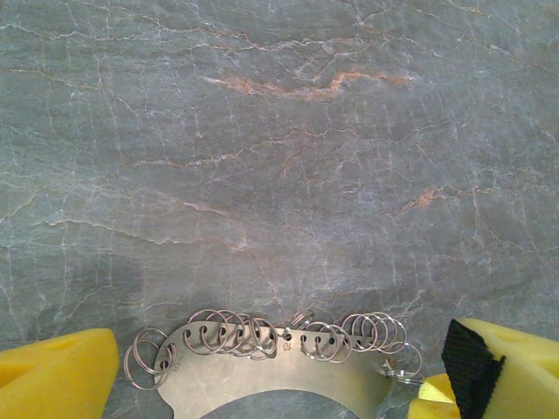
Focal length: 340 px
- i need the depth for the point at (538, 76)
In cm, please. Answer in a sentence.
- From the viewpoint of this photo, the point at (538, 76) is 38.3 centimetres away.
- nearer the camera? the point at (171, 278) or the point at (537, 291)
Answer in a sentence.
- For the point at (171, 278) versus the point at (537, 291), closer to the camera is the point at (171, 278).
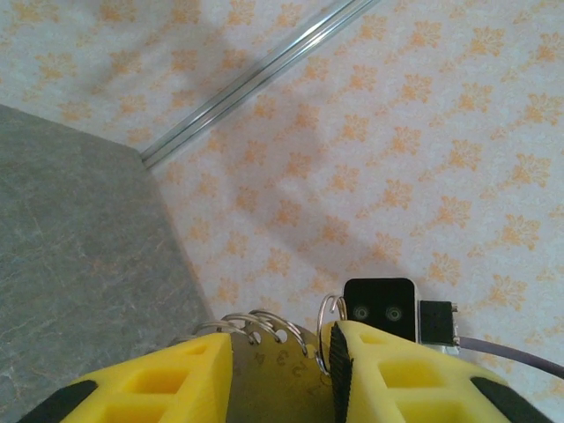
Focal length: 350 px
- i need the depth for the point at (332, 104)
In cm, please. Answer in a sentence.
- From the viewpoint of this photo, the point at (332, 104) is 64.4 centimetres away.
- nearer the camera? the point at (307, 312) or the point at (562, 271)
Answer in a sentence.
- For the point at (307, 312) versus the point at (562, 271), closer to the camera is the point at (562, 271).
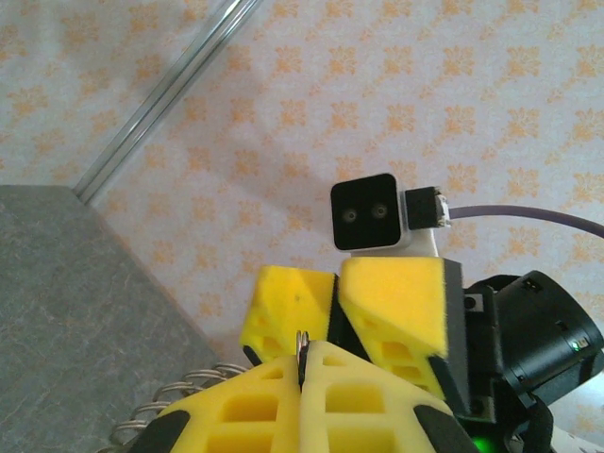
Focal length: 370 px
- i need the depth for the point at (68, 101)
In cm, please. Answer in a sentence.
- From the viewpoint of this photo, the point at (68, 101) is 56.1 centimetres away.
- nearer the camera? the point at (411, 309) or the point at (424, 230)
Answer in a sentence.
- For the point at (411, 309) versus the point at (424, 230), closer to the camera is the point at (411, 309).
